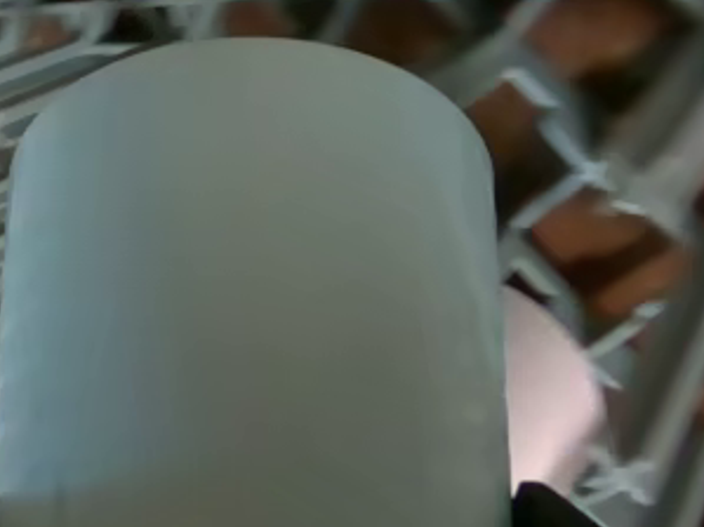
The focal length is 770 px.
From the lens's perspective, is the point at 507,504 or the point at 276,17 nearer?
the point at 507,504

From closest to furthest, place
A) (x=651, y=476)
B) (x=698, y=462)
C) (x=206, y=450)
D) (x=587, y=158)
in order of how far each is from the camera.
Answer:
(x=206, y=450), (x=651, y=476), (x=587, y=158), (x=698, y=462)

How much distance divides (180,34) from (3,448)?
0.187 meters

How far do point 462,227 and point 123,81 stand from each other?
0.140ft

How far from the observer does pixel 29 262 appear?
8.5 cm

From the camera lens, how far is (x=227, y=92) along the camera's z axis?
3.19 inches

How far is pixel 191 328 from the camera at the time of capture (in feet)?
0.246

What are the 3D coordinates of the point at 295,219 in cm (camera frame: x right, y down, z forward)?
(-0.6, -0.4, 7.9)

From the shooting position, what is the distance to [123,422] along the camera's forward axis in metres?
0.073

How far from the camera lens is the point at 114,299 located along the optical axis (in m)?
0.077

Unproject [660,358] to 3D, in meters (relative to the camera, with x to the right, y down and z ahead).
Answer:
(0.059, 0.019, 0.156)

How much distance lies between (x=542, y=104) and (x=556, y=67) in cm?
1.4

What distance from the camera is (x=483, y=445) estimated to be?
0.287 ft

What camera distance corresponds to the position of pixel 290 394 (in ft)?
0.245

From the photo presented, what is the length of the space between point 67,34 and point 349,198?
23.2 centimetres

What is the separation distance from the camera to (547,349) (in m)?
0.203

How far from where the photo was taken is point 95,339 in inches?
3.01

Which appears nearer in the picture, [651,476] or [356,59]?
[356,59]

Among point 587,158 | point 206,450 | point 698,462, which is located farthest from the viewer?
point 698,462

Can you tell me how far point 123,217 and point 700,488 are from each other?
7.00 inches

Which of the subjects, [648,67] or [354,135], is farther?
[648,67]

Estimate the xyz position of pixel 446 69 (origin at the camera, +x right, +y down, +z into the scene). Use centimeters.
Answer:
(2.3, -4.9, 19.8)
